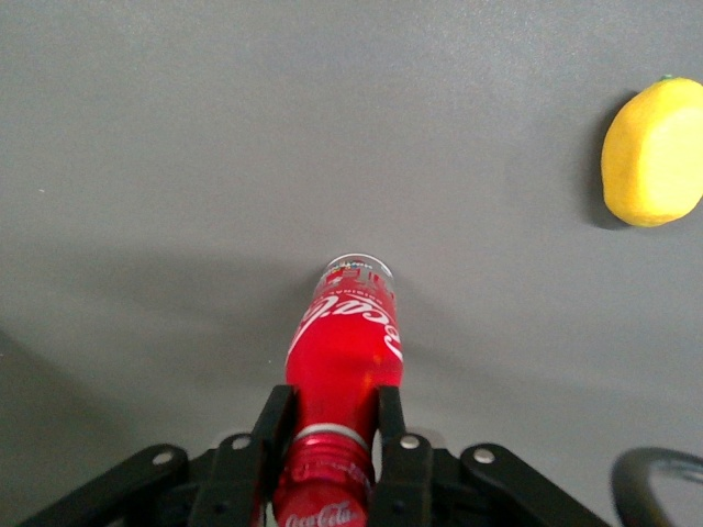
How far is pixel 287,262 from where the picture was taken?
11.3 inches

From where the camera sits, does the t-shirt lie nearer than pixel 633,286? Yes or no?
No t-shirt in view

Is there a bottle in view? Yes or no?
Yes

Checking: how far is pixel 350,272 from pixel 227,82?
5.5 inches

